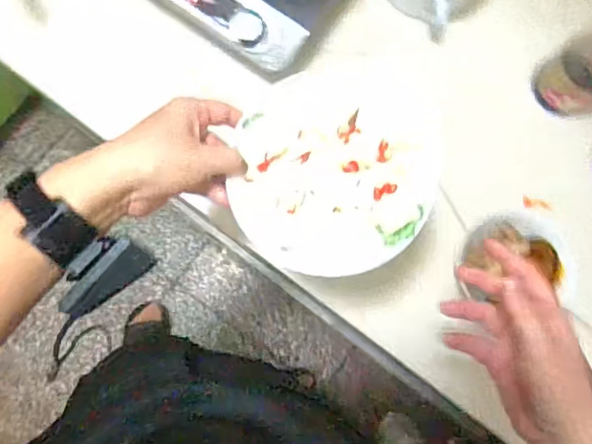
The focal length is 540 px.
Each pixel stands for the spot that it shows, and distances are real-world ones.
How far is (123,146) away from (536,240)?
0.517 meters

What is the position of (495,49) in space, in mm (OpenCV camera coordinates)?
(284, -247, 757)

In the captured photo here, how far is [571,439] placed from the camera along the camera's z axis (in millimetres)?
390

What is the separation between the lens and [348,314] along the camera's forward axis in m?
0.811

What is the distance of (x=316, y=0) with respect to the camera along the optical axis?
0.670 m

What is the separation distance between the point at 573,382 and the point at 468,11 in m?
0.558

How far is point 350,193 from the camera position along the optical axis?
0.442 m

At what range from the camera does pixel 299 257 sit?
45.0 cm

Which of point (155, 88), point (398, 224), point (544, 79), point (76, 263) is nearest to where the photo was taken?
point (76, 263)

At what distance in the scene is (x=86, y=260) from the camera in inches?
15.31

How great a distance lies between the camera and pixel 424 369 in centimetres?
74.0

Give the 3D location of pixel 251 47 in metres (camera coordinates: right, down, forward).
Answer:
(-0.056, -0.217, 0.665)

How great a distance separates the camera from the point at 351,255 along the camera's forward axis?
17.58 inches

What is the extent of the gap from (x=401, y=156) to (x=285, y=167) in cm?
9.8

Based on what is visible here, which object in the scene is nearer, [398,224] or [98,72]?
[398,224]

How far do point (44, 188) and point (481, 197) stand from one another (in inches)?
23.88

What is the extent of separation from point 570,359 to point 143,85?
665 mm

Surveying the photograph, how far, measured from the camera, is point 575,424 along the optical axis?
0.389 m

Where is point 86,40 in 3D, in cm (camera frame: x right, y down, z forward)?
(-30.6, -26.6, 78.7)

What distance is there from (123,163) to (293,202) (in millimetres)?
140

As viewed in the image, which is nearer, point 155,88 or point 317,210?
point 317,210

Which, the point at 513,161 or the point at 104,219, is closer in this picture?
the point at 104,219

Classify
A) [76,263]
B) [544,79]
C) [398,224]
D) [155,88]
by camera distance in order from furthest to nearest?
[155,88]
[544,79]
[398,224]
[76,263]
